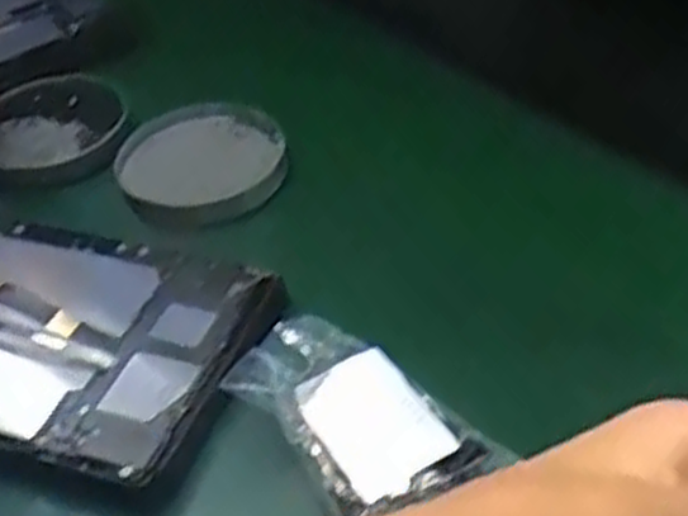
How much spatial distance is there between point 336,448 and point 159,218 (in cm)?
25.8

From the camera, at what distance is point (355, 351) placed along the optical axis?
0.494 metres

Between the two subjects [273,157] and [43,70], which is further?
[43,70]

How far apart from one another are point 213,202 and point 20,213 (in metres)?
0.132

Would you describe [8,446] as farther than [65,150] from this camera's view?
No

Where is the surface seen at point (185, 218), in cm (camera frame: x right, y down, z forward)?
(-10.4, -2.6, 64.9)

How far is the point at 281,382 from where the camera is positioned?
479mm

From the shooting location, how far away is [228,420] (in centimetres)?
53.3

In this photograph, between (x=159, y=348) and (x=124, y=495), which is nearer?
(x=124, y=495)

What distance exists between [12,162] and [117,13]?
7.85 inches

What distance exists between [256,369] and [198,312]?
75 mm

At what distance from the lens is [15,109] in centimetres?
75.8

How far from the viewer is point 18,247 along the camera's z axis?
619 mm

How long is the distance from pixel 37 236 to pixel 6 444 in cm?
16.9

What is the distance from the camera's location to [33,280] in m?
0.591

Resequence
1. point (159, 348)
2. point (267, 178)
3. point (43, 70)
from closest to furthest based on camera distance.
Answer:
point (159, 348), point (267, 178), point (43, 70)

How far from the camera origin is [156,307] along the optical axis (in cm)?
56.3

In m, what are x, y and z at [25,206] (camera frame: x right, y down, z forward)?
(-0.215, -0.035, 0.671)

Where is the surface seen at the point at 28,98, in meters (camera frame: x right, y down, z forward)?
(-0.245, -0.124, 0.773)

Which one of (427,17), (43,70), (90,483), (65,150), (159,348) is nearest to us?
(90,483)

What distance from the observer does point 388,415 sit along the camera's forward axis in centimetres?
46.8

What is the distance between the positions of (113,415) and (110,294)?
99 mm

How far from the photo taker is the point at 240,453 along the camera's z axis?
545 millimetres
